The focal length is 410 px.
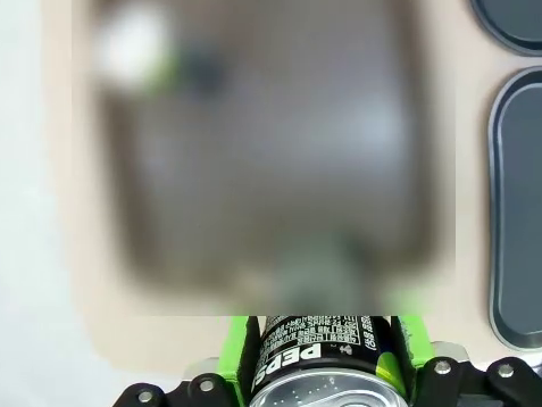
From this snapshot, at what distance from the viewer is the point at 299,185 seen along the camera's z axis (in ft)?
1.148

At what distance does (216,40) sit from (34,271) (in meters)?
0.337

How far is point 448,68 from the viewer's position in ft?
1.016

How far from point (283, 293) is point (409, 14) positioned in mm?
271

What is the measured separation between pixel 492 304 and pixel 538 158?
0.454 ft

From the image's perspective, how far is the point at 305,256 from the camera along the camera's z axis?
1.183 ft

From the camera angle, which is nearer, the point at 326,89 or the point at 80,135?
the point at 326,89

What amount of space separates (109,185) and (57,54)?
0.503 ft

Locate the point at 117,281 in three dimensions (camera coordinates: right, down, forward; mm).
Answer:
(-164, 81, 410)

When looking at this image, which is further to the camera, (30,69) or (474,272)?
(30,69)

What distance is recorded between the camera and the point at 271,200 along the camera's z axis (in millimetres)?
357

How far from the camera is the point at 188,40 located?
34.3 centimetres

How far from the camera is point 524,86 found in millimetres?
295

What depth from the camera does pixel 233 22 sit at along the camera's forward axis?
0.332 m

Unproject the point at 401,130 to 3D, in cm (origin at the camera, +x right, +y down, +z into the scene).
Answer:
(10.7, -6.1, 32.4)

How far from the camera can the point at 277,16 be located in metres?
0.325

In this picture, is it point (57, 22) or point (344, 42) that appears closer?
point (344, 42)
